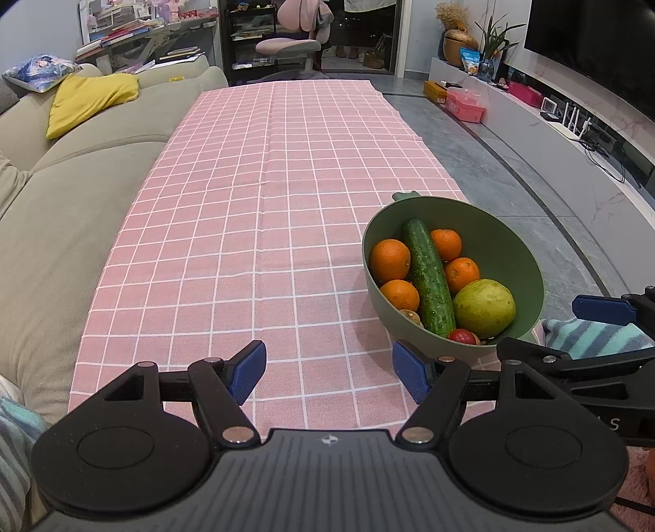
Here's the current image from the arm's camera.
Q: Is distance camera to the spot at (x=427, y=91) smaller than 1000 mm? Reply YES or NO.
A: NO
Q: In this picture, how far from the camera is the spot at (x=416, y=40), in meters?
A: It's 2.096 m away.
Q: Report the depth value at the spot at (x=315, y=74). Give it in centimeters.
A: Approximately 192.8 cm.
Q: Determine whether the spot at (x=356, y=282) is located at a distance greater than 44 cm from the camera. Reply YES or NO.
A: NO
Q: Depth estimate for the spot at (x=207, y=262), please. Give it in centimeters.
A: Its depth is about 36.6 cm.
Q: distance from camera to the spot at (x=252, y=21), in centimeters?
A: The spot at (x=252, y=21) sits about 182.3 cm away.
